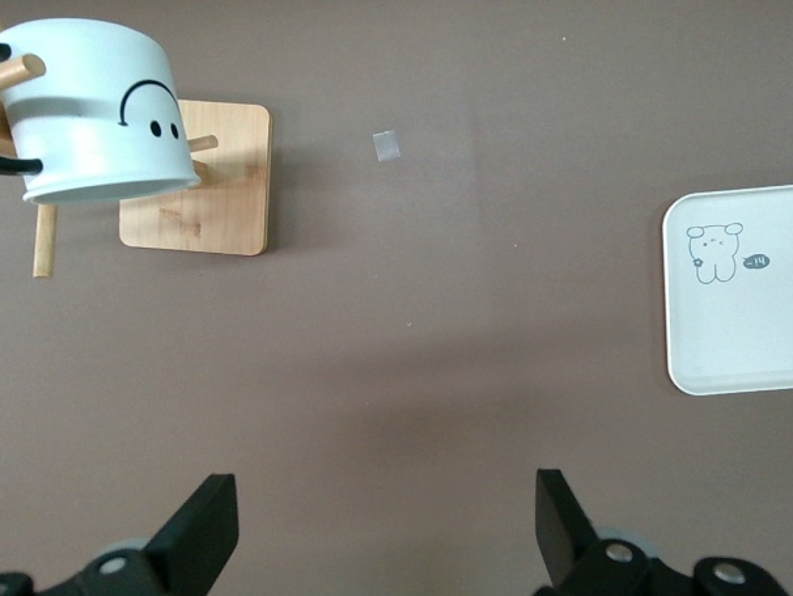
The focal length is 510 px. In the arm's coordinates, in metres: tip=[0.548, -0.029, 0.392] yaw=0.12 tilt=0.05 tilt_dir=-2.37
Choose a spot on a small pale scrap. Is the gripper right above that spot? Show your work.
Small pale scrap: at (386, 147)
Where the gripper would land: (428, 304)
Error right in the image ≈ -0.041 m
Error up in the image ≈ 0.169 m
Image right, in the arm's axes = (cos(yaw), sin(yaw)) = (cos(0.12), sin(0.12)) = (0.993, 0.120)
Image up, in the arm's axes = (-sin(yaw), cos(yaw)) = (-0.120, 0.993)
Move = error right · image right + error up · image up = -0.041 · (0.993, 0.120) + 0.169 · (-0.120, 0.993) = (-0.061, 0.163) m
Goal = tip + move = (0.548, -0.029) + (-0.061, 0.163) = (0.487, 0.134) m
Distance to move = √((-0.061)² + 0.163²) = 0.174 m
Lined up (within 0.02 m)? 0.174 ≥ 0.02, so no
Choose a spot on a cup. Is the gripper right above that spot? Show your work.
Cup: at (97, 109)
Where the gripper would land: (428, 304)
Error right in the image ≈ -0.165 m
Error up in the image ≈ 0.149 m
Image right, in the arm's axes = (cos(yaw), sin(yaw)) = (cos(0.12), sin(0.12)) = (0.993, 0.120)
Image up, in the arm's axes = (-sin(yaw), cos(yaw)) = (-0.120, 0.993)
Move = error right · image right + error up · image up = -0.165 · (0.993, 0.120) + 0.149 · (-0.120, 0.993) = (-0.182, 0.128) m
Goal = tip + move = (0.548, -0.029) + (-0.182, 0.128) = (0.366, 0.099) m
Distance to move = √((-0.182)² + 0.128²) = 0.223 m
Lined up (within 0.02 m)? 0.223 ≥ 0.02, so no
